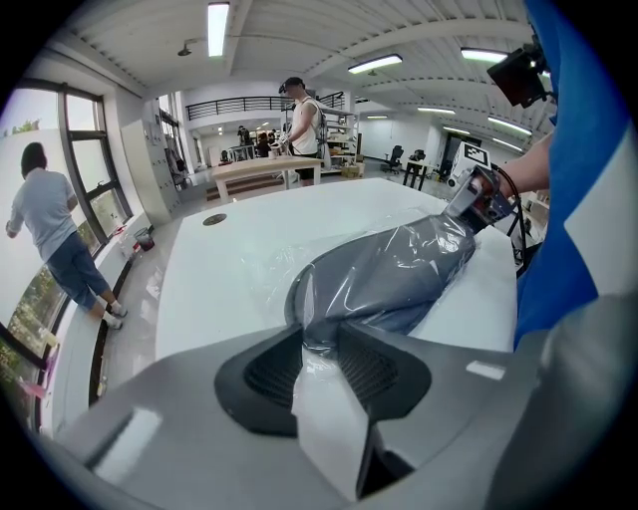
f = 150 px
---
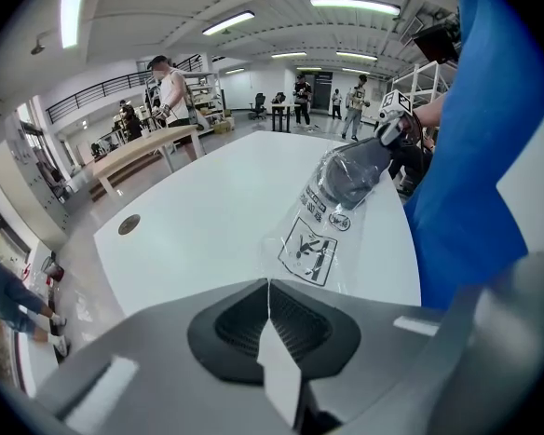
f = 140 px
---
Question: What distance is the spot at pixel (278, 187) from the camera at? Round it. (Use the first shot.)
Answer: Around 129 in.

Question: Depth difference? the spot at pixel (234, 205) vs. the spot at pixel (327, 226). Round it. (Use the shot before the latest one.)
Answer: Approximately 3 in.

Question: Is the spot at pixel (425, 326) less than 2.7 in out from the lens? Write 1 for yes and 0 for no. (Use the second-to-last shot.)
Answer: 0

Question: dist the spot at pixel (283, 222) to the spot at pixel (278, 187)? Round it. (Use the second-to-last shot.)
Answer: roughly 134 in

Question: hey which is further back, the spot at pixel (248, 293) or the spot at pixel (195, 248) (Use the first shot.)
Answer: The spot at pixel (195, 248) lies farther out.

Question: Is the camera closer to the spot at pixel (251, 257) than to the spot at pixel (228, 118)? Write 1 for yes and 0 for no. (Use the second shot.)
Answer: 1

